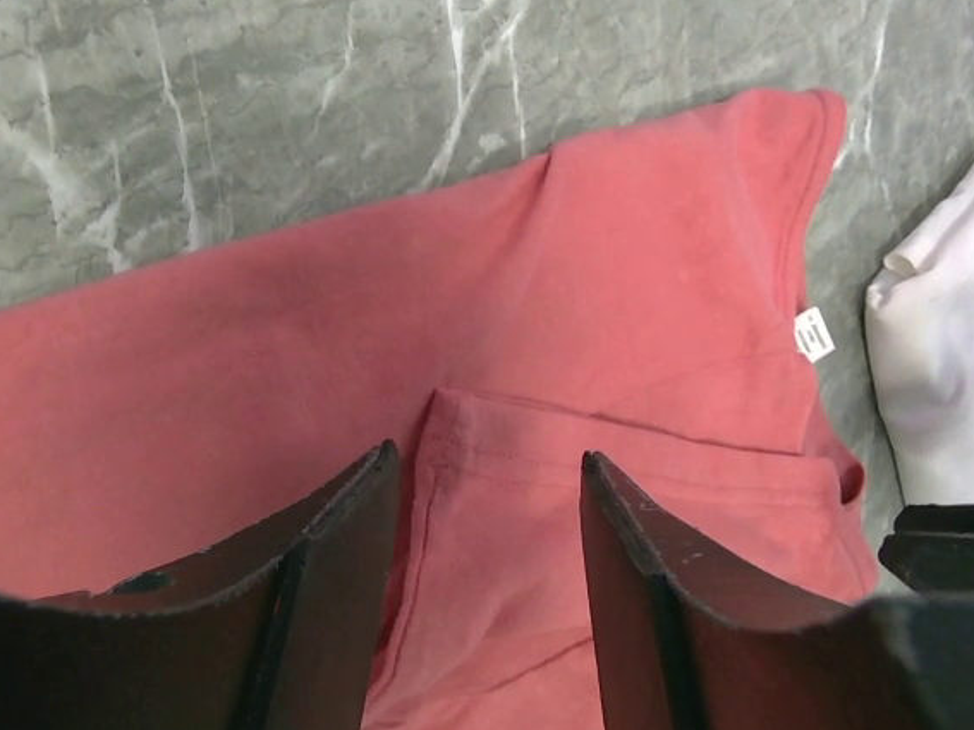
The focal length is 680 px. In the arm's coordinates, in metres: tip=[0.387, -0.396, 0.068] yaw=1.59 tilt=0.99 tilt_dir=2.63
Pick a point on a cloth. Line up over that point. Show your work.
Cloth: pixel (598, 294)
Going straight down, the gripper lands at: (407, 441)
Offset right in the picture ~ 0.067 m
Offset up in the picture ~ 0.042 m
Picture right, in the arm's axes = (cos(yaw), sin(yaw)) = (cos(1.59), sin(1.59)) = (-0.019, 1.000)
Picture up, in the arm's axes = (-sin(yaw), cos(yaw)) = (-1.000, -0.019)
Move = offset right * picture right + offset up * picture up = 0.067 * (-0.019, 1.000) + 0.042 * (-1.000, -0.019) = (-0.043, 0.066) m
Goal = tip + move = (0.387, -0.396) + (-0.043, 0.066) = (0.344, -0.330) m
Distance to move = sqrt((-0.043)**2 + 0.066**2) = 0.079 m
Lined up before the move (within 0.02 m)? 0.079 >= 0.02, so no
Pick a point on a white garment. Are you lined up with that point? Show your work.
White garment: pixel (966, 303)
Going straight down, the gripper lands at: (407, 441)
Offset right in the picture ~ 0.316 m
Offset up in the picture ~ 0.048 m
Picture right, in the arm's axes = (cos(yaw), sin(yaw)) = (cos(1.59), sin(1.59)) = (-0.019, 1.000)
Picture up, in the arm's axes = (-sin(yaw), cos(yaw)) = (-1.000, -0.019)
Move = offset right * picture right + offset up * picture up = 0.316 * (-0.019, 1.000) + 0.048 * (-1.000, -0.019) = (-0.054, 0.315) m
Goal = tip + move = (0.387, -0.396) + (-0.054, 0.315) = (0.333, -0.081) m
Distance to move = sqrt((-0.054)**2 + 0.315**2) = 0.320 m
Lined up (within 0.02 m)? 0.320 >= 0.02, so no
